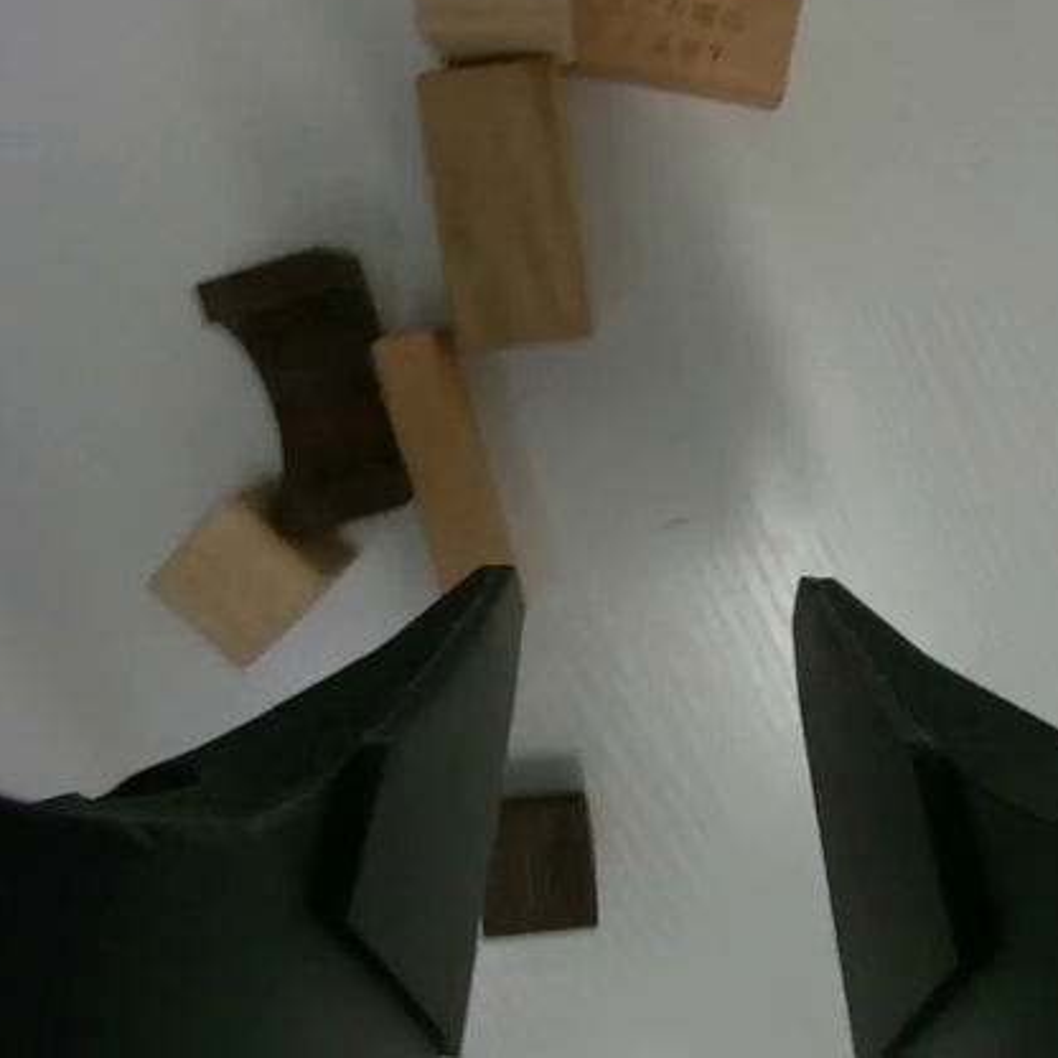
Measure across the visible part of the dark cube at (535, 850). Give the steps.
Actual size ≈ 3.2 cm
Edges: (532, 796), (541, 931)
Apparent size = sqrt((541 - 532)^2 + (931 - 796)^2) = 135 px
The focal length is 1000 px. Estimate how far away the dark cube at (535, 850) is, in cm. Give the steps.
Depth = focal length * actual size / apparent size = 1000 * 3.2 / 135 = 23.7 cm
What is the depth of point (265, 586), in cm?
22.8
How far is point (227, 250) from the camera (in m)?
0.239
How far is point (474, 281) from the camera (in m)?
0.215
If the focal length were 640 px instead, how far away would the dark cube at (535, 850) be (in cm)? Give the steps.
Depth = focal length * actual size / apparent size = 640 * 3.2 / 135 = 15.2 cm
